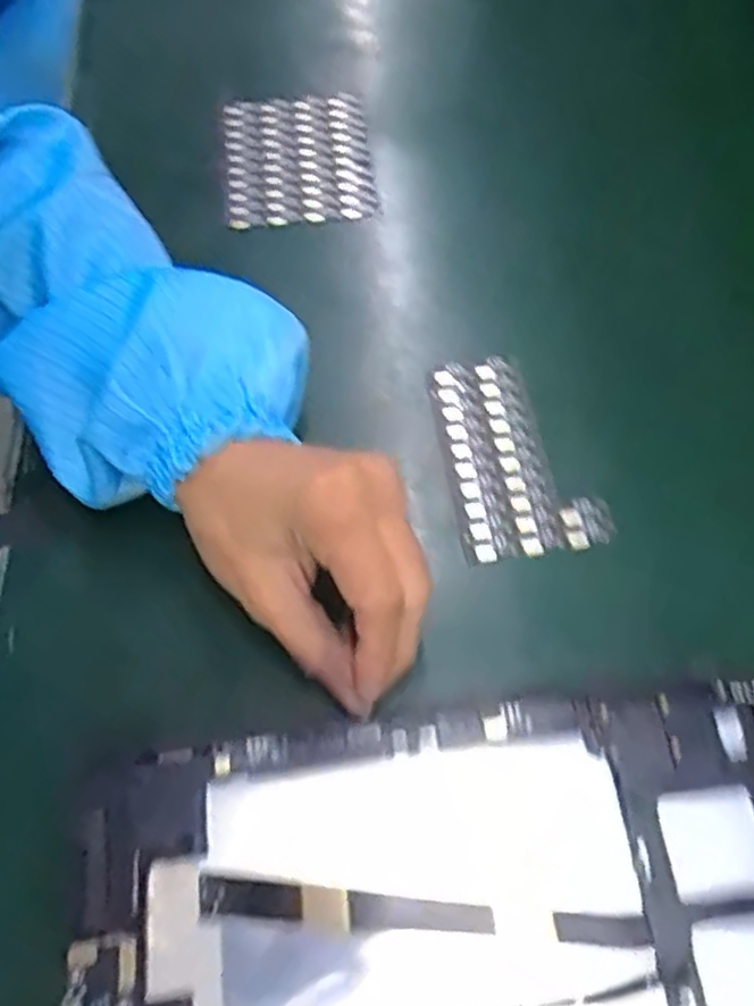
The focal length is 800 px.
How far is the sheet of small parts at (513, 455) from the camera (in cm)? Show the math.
Edges: (498, 356), (542, 556)
True size ≈ 9.1 cm
Size in the image = sqrt((542 - 498)^2 + (556 - 356)^2) = 205 px
Depth = focal length * true size / size in the image = 800 * 9.1 / 205 = 35.5 cm
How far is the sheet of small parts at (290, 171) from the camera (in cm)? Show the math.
Edges: (222, 162), (372, 162)
True size ≈ 8.5 cm
Size in the image = 372 - 222 = 150 px
Depth = focal length * true size / size in the image = 800 * 8.5 / 150 = 45.3 cm
